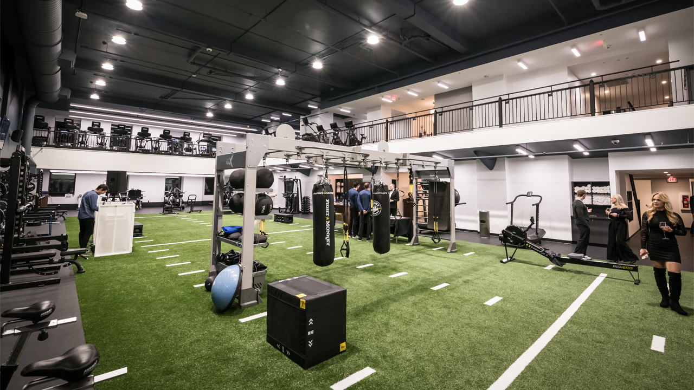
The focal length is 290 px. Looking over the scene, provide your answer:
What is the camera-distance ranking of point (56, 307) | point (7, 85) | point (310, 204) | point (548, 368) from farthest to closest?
point (310, 204), point (7, 85), point (56, 307), point (548, 368)

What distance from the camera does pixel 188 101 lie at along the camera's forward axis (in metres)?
15.5

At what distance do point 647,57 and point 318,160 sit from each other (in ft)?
36.0

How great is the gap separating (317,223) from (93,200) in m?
5.91

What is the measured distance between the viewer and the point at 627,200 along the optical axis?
9102 millimetres

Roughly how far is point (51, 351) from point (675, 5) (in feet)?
40.4

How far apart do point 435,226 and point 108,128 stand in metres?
22.1

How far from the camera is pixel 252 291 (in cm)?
385

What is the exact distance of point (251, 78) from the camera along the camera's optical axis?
12.1 metres

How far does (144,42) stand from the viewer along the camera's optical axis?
923 centimetres

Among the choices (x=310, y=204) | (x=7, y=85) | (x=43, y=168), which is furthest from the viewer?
(x=310, y=204)

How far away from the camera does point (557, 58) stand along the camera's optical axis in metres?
8.90

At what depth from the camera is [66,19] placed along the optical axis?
7.61 m

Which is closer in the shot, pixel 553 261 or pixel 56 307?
pixel 56 307

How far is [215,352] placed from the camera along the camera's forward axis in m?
2.73

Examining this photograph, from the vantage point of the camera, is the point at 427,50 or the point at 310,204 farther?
the point at 310,204

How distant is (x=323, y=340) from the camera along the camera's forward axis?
259cm

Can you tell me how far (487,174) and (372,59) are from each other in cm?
607

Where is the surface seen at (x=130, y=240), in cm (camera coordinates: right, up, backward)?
(-501, -106, -662)

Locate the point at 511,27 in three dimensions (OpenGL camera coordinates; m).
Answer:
(4.95, 5.05, -8.62)

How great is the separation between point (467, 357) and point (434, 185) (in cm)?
549

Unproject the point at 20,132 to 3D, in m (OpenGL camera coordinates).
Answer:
(-9.91, 1.90, -8.71)

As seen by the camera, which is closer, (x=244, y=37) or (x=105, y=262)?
(x=105, y=262)
